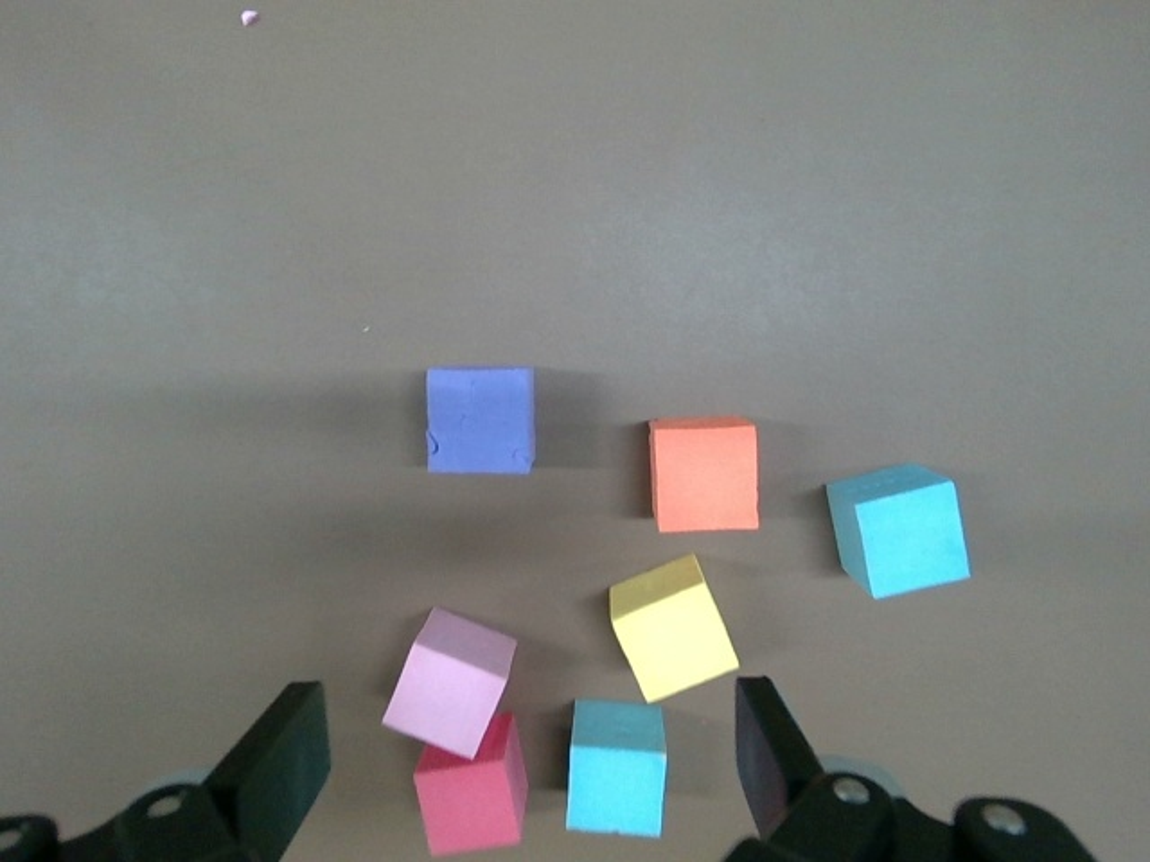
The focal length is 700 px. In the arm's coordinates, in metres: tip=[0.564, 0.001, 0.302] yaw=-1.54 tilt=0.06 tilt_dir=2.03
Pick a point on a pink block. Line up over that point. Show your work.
Pink block: pixel (473, 800)
Spot straight below the gripper: (583, 459)
Error right in the picture ~ -0.071 m
Error up in the picture ~ -0.212 m
Picture right, in the arm's axes = (cos(yaw), sin(yaw)) = (cos(-1.54), sin(-1.54)) = (0.031, -1.000)
Picture up, in the arm's axes = (-sin(yaw), cos(yaw)) = (1.000, 0.031)
Move = error right * picture right + error up * picture up = -0.071 * (0.031, -1.000) + (-0.212) * (1.000, 0.031) = (-0.214, 0.064) m
New position = tip + move = (0.564, 0.001) + (-0.214, 0.064) = (0.350, 0.065) m
Distance to move = sqrt((-0.214)**2 + 0.064**2) = 0.223 m
Already lined up (within 0.02 m)? 0.223 >= 0.02, so no
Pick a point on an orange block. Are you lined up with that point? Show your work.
Orange block: pixel (705, 458)
Spot straight below the gripper: (583, 459)
Error right in the picture ~ 0.073 m
Error up in the picture ~ 0.011 m
Picture right, in the arm's axes = (cos(yaw), sin(yaw)) = (cos(-1.54), sin(-1.54)) = (0.031, -1.000)
Picture up, in the arm's axes = (-sin(yaw), cos(yaw)) = (1.000, 0.031)
Move = error right * picture right + error up * picture up = 0.073 * (0.031, -1.000) + 0.011 * (1.000, 0.031) = (0.013, -0.073) m
New position = tip + move = (0.564, 0.001) + (0.013, -0.073) = (0.577, -0.072) m
Distance to move = sqrt(0.013**2 + (-0.073)**2) = 0.074 m
Lined up (within 0.02 m)? 0.074 >= 0.02, so no
